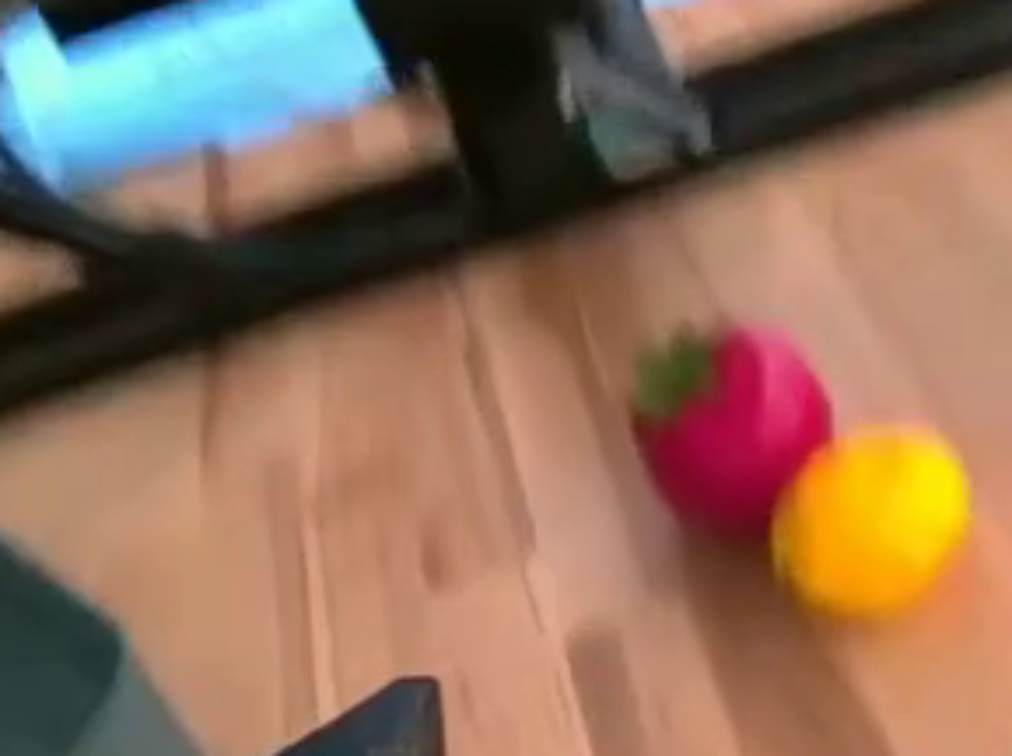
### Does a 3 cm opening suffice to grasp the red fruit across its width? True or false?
false

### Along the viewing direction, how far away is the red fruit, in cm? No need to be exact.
36 cm

